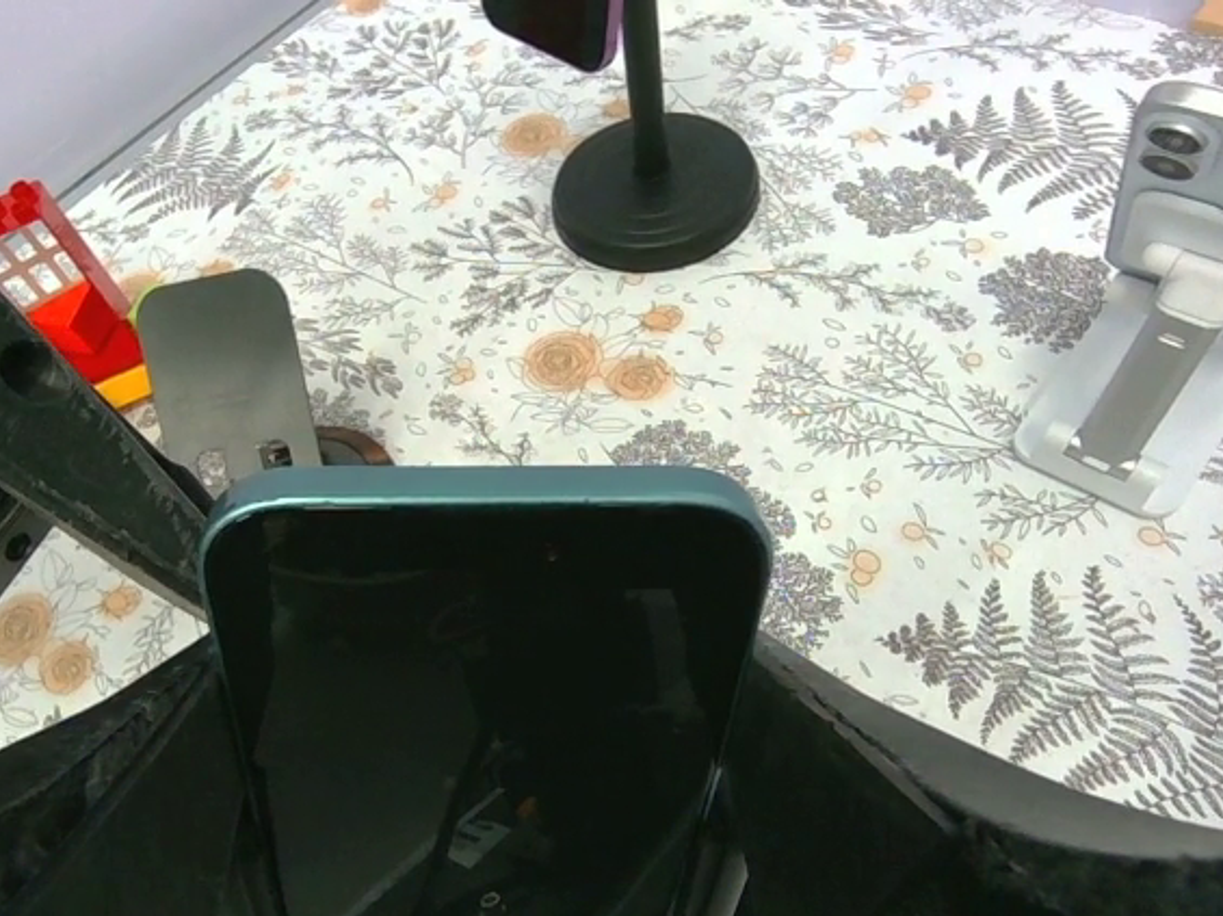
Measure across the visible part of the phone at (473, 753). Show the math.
Real size ≈ 6.3 cm
Endpoints: (250, 753), (719, 753)
Size in pixels = 719 - 250 = 469 px
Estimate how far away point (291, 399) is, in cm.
38.4
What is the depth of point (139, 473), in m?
0.135
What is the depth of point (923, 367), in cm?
42.9
